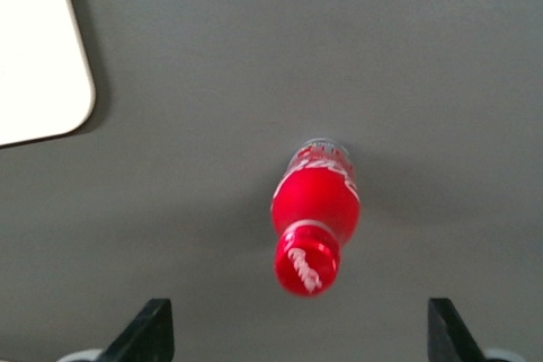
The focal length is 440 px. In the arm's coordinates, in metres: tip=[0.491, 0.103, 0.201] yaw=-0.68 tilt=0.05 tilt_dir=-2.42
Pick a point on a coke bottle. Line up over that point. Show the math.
Coke bottle: pixel (315, 202)
Spot straight below the gripper: (297, 290)
Error right in the picture ≈ 0.007 m
Error up in the picture ≈ 0.023 m
Picture right, in the arm's axes = (cos(yaw), sin(yaw)) = (cos(-0.68), sin(-0.68)) = (0.778, -0.629)
Picture up, in the arm's axes = (-sin(yaw), cos(yaw)) = (0.629, 0.778)
Move = error right × picture right + error up × picture up = 0.007 × (0.778, -0.629) + 0.023 × (0.629, 0.778) = (0.020, 0.013) m
New position = tip + move = (0.491, 0.103) + (0.020, 0.013) = (0.511, 0.116) m
Distance to move = √(0.020² + 0.013²) = 0.024 m
Lined up before moving (within 0.02 m)? 0.024 ≥ 0.02, so no
